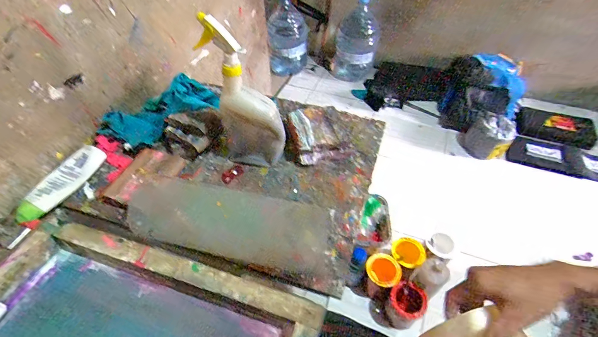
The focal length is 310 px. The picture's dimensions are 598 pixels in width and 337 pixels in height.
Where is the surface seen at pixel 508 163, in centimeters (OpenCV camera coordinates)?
(95.6, -2.2, 141.4)

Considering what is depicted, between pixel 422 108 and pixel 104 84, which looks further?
pixel 422 108

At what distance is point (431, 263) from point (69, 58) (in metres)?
1.03

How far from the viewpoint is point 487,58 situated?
4.962 feet

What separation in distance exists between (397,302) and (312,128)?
63.4 cm

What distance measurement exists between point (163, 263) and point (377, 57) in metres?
1.62

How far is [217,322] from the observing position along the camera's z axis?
433mm

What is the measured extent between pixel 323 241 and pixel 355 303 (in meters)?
0.67

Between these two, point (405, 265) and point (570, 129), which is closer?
point (405, 265)

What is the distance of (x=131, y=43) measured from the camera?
666mm

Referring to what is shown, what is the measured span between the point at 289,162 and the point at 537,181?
1.39 meters

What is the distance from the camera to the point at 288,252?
493 mm

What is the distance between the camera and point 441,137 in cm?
147.9

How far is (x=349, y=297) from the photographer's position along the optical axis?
1064 mm

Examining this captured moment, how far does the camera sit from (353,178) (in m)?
0.60

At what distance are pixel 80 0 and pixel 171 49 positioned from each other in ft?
0.79

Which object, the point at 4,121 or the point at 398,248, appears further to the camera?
the point at 398,248

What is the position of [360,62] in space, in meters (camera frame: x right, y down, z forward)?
(0.338, -0.578, 1.699)

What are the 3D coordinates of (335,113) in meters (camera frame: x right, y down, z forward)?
(0.080, -0.119, 0.671)

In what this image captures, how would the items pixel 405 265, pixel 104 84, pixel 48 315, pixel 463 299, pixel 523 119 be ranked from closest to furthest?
1. pixel 463 299
2. pixel 48 315
3. pixel 104 84
4. pixel 405 265
5. pixel 523 119

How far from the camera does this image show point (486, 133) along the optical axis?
4.465ft

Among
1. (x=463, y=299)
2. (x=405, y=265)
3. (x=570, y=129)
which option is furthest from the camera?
(x=570, y=129)

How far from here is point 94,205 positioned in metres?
0.55
